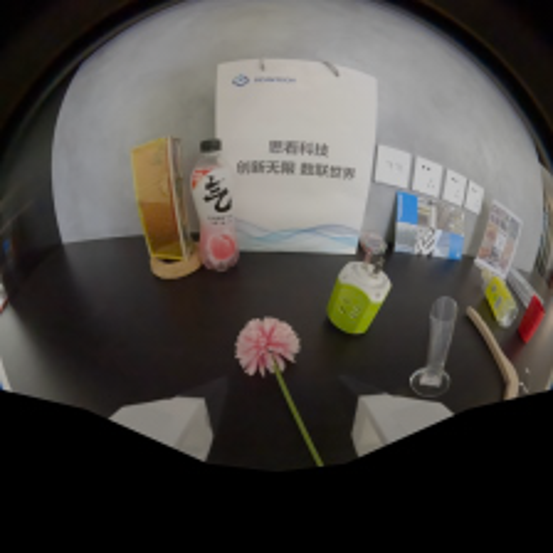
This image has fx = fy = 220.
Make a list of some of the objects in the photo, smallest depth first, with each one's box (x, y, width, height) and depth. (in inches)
- clear glass vase: [410, 296, 47, 101], 6.1 in
- pink flower: [237, 318, 62, 57], 7.5 in
- green soap dispenser bottle: [326, 239, 67, 97], 8.0 in
- pink beverage bottle: [190, 138, 49, 134], 10.2 in
- white paper bag: [217, 59, 161, 195], 10.8 in
- white wall socket: [412, 158, 30, 40], 13.9 in
- white wall socket: [375, 146, 37, 42], 14.2 in
- blue and white box: [395, 193, 69, 66], 16.0 in

